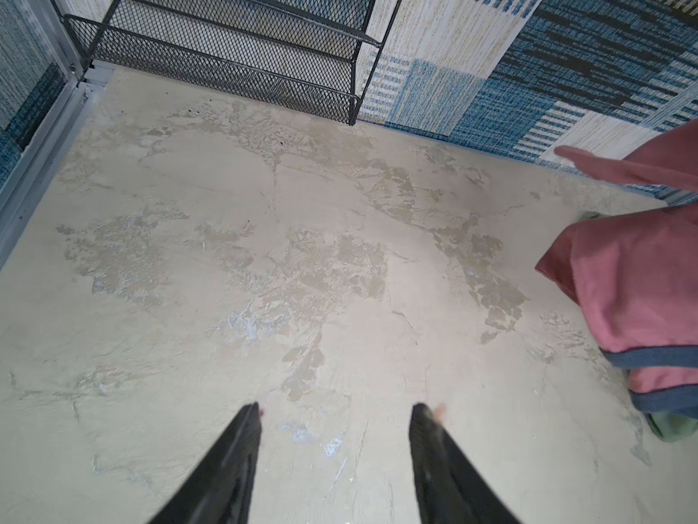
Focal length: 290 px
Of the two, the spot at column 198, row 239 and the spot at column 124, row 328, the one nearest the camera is the spot at column 124, row 328.
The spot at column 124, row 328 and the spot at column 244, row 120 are 32 centimeters apart.
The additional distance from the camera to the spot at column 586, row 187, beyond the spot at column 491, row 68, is 15 centimeters.
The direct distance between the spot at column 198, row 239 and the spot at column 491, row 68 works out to 50 centimeters.
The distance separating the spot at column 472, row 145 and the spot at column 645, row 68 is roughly 26 centimeters.
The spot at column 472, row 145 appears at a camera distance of 60 centimeters.
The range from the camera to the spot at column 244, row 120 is 45 centimeters.
